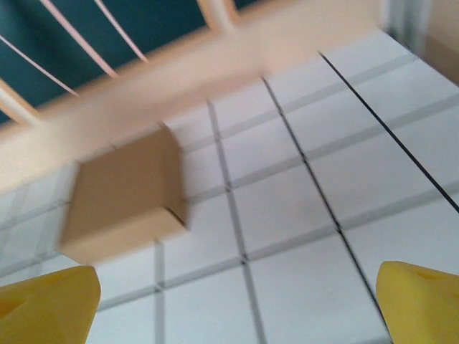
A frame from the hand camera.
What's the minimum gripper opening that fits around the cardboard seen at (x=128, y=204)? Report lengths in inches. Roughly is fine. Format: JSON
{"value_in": 6}
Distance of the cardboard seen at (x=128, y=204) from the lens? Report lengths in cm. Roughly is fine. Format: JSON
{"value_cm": 33}
